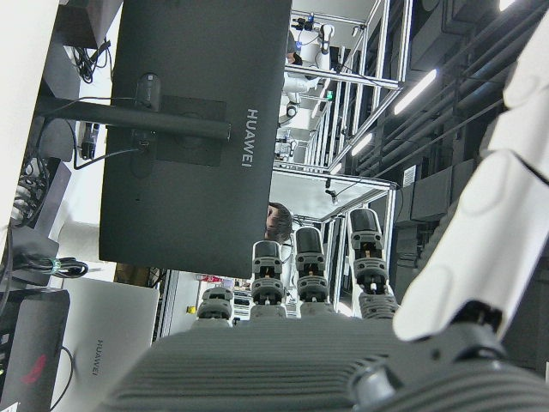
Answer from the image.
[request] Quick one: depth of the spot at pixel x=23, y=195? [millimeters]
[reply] 655 millimeters
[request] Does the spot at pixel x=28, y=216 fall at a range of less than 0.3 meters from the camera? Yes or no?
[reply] no
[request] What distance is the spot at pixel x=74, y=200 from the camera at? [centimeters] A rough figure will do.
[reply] 86 centimeters
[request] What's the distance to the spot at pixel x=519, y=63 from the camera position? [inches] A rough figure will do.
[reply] 5 inches
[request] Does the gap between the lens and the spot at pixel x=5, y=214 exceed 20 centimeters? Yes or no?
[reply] yes
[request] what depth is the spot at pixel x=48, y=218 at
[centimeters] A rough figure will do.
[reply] 72 centimeters
